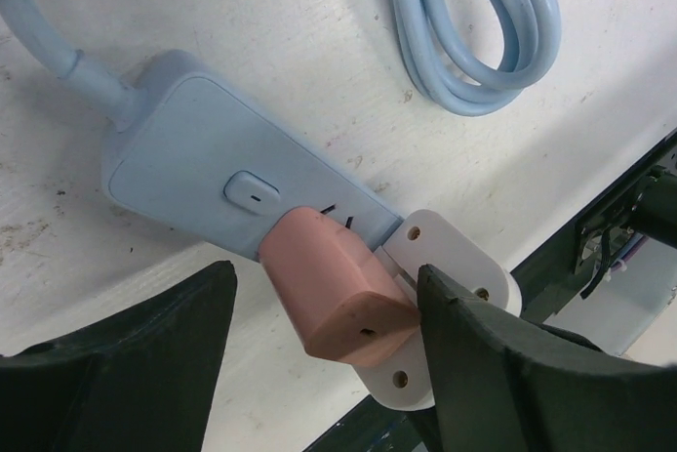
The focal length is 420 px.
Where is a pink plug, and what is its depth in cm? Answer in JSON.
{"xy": [354, 315], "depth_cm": 12.3}
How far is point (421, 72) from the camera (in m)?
0.177
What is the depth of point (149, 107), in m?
0.101
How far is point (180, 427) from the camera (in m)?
0.100
